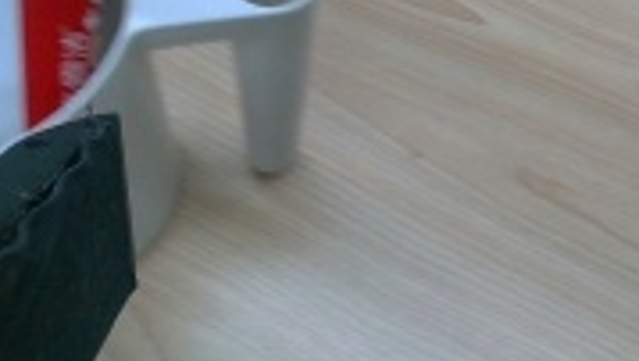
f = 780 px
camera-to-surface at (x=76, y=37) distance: 17.5 cm
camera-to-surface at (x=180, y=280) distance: 24.7 cm
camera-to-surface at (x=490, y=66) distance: 28.0 cm
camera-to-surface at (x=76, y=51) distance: 17.6 cm
